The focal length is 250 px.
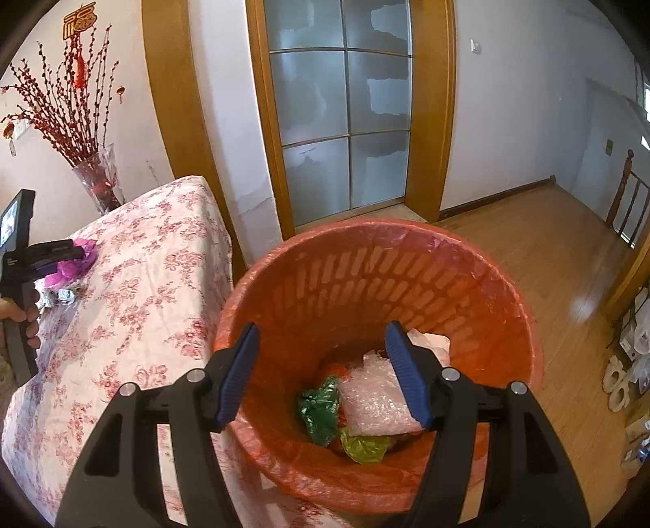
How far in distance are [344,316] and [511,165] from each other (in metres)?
2.25

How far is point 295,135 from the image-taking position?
3.761 ft

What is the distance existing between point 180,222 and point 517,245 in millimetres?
1870

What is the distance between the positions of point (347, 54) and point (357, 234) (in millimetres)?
1238

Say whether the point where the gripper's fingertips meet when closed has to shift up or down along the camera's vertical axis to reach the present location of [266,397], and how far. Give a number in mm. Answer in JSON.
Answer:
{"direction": "down", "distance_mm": 83}

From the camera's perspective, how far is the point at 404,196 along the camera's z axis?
1699 millimetres

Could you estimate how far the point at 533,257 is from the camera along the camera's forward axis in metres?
1.25

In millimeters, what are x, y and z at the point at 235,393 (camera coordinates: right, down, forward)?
(-32, 47, 78)

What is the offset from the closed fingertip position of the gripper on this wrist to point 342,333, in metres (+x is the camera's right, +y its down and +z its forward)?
(0.028, 0.067, 0.243)

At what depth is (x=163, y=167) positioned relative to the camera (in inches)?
28.21

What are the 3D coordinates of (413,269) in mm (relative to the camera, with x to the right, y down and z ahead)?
(111, 5, 296)

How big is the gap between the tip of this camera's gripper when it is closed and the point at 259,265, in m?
0.13

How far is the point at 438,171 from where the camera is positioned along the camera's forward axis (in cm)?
129.7

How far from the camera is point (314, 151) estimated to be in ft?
4.08

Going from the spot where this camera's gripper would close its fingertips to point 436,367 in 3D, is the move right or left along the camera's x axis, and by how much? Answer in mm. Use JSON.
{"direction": "right", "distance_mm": 42}

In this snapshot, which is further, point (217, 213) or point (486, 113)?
point (486, 113)

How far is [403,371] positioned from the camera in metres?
0.09

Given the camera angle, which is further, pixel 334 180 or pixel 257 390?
pixel 334 180

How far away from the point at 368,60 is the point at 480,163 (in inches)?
41.14

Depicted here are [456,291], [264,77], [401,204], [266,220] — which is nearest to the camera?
[456,291]

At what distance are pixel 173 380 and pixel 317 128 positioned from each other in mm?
1301

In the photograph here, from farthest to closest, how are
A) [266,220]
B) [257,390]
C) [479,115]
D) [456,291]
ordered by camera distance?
[479,115], [266,220], [456,291], [257,390]

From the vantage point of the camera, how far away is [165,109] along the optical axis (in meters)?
0.58

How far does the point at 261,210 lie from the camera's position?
39.85 inches

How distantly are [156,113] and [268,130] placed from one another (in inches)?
16.53

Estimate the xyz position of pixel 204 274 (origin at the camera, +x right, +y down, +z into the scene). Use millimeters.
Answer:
(-121, 9, 235)

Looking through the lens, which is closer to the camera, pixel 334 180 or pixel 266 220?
pixel 266 220
